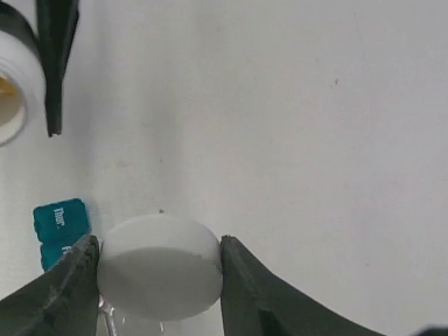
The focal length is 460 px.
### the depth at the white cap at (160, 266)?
5.0 inches from the camera.

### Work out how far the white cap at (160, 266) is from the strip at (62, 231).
Roughly 9.0 inches in a straight line.

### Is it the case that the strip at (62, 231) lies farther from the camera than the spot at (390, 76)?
no

